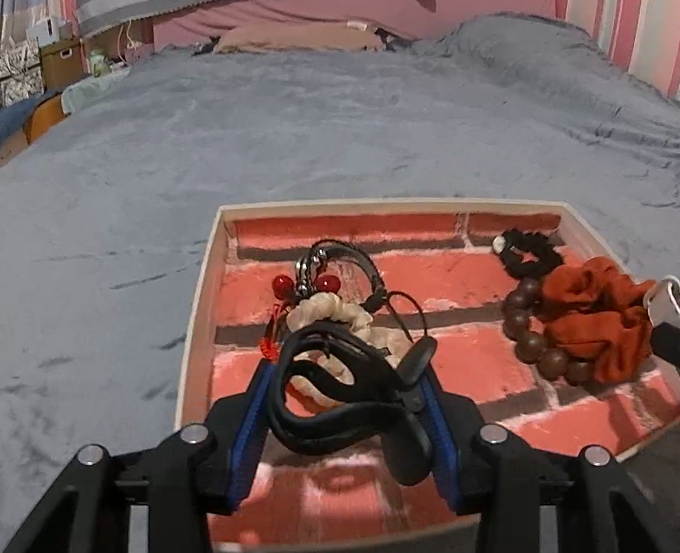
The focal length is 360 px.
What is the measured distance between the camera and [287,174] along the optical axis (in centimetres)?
39.8

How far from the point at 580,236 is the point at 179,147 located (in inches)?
20.19

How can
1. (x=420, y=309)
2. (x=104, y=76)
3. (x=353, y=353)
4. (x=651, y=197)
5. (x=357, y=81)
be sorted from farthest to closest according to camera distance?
(x=104, y=76)
(x=357, y=81)
(x=651, y=197)
(x=420, y=309)
(x=353, y=353)

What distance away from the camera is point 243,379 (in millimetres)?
203

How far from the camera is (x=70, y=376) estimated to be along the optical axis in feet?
0.620

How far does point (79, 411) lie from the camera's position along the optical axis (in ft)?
0.564

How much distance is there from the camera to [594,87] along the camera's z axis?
623mm

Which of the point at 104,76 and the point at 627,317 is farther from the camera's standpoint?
the point at 104,76

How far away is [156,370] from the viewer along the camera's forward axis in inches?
7.97

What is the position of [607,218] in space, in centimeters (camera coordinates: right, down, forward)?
(34.0, -7.2, 36.9)

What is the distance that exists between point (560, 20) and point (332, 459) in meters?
1.950

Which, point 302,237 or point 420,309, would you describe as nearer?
point 420,309

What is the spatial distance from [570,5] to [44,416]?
88.21 inches

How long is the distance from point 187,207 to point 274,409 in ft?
1.000

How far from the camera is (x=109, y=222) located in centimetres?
32.1

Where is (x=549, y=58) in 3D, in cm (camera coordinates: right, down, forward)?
(65.5, -67.7, 84.9)

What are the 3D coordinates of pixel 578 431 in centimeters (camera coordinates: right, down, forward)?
(14.8, 9.7, 17.6)

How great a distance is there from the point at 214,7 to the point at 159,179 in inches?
56.46

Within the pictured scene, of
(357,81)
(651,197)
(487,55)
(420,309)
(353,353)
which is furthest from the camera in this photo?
(487,55)

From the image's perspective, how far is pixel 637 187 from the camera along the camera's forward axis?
424 mm

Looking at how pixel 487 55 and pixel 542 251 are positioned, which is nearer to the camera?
pixel 542 251

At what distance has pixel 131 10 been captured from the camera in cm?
115.3

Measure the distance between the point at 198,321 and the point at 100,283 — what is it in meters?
0.134
